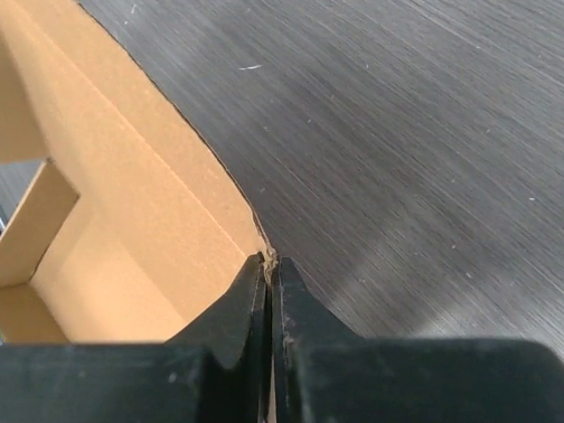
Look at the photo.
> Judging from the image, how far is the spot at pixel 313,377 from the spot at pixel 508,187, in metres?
0.301 m
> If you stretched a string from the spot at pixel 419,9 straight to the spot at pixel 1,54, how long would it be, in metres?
0.295 m
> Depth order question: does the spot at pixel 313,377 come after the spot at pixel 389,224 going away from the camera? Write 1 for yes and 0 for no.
0
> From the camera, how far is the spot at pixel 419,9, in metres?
0.328 m
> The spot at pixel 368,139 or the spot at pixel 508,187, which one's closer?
the spot at pixel 508,187
